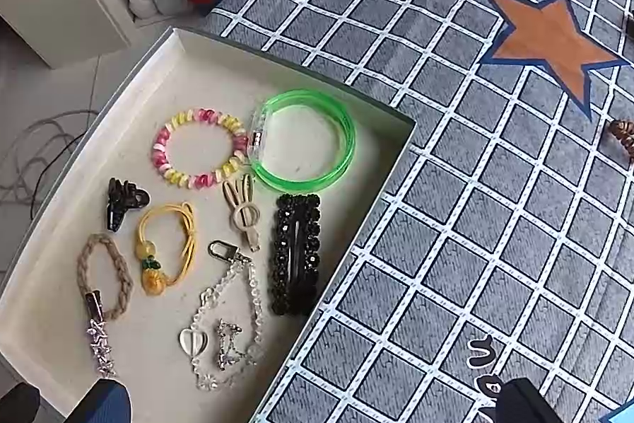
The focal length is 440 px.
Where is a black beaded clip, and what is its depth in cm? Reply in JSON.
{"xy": [293, 276], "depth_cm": 27.8}
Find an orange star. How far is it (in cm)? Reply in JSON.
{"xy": [544, 37], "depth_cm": 31.4}
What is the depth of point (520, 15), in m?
0.32
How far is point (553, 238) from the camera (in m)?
0.28
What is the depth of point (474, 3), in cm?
32.5
